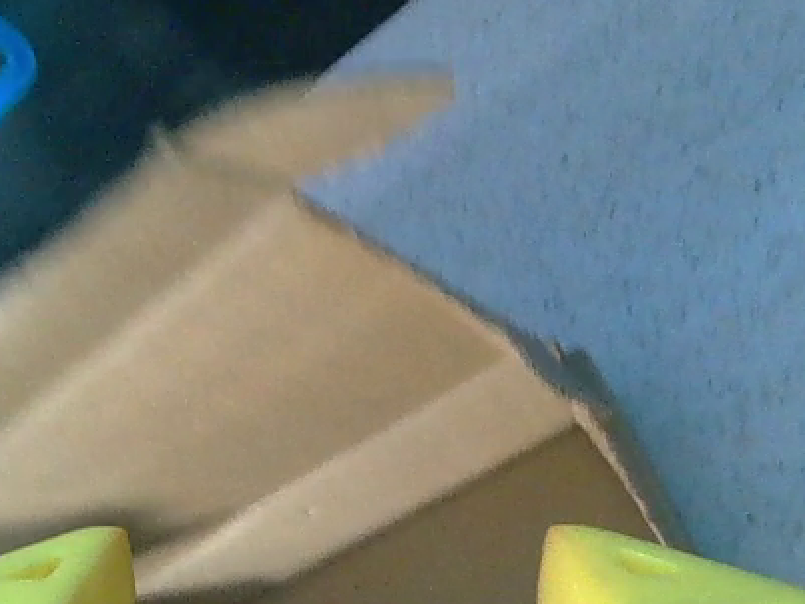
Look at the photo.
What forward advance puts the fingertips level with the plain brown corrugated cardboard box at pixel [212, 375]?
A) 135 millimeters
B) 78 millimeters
A

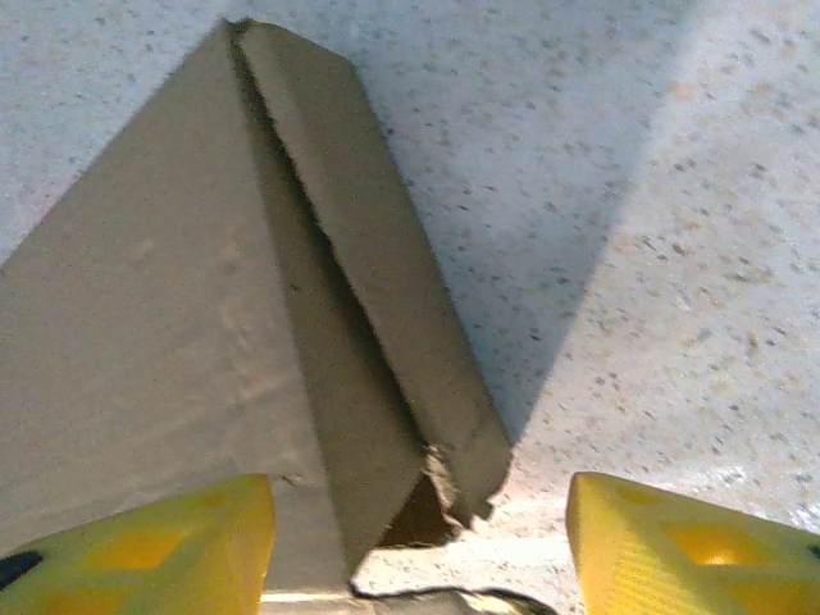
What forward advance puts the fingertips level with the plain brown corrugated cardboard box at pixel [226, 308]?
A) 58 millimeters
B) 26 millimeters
A

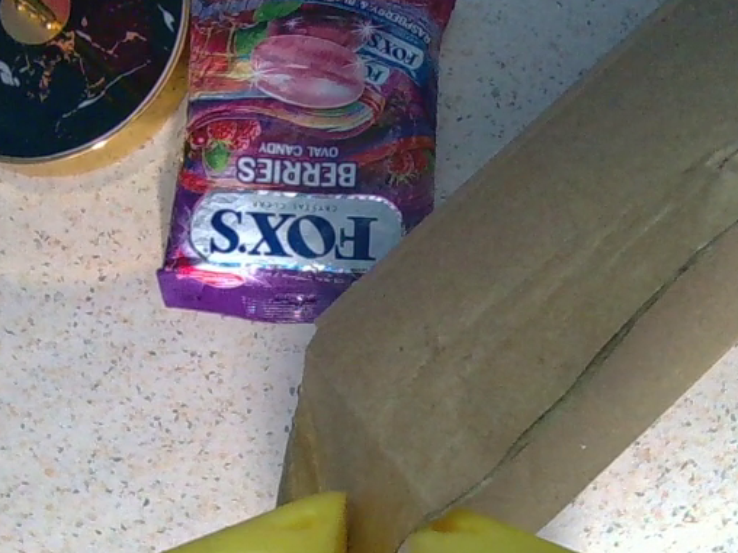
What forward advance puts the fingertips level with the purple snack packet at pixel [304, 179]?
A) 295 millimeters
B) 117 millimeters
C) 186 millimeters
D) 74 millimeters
C

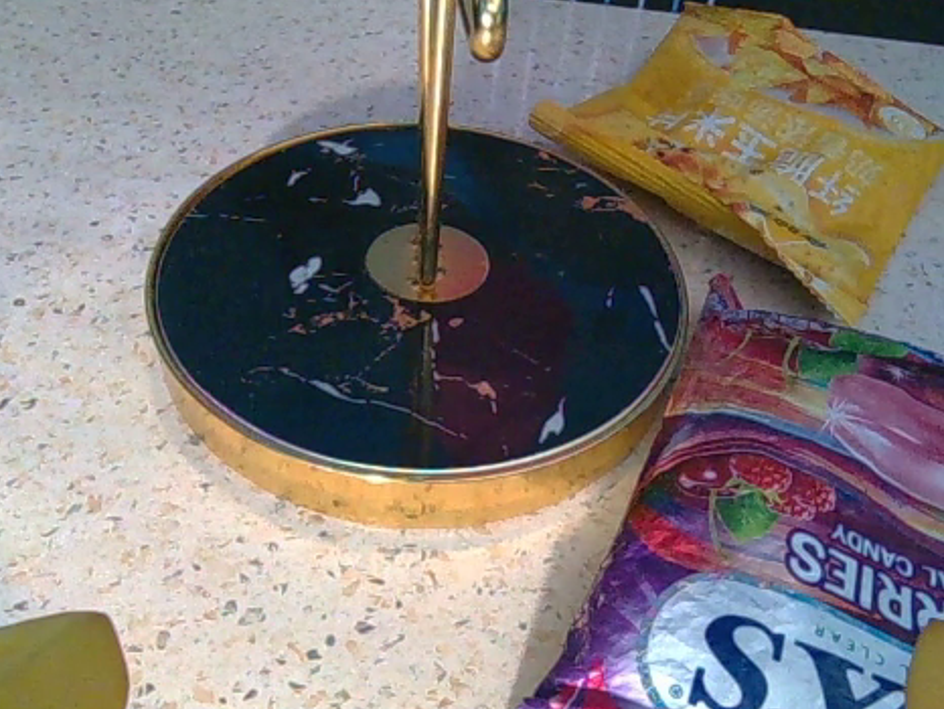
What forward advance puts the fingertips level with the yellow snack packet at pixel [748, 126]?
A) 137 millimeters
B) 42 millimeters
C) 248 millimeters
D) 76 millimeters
C

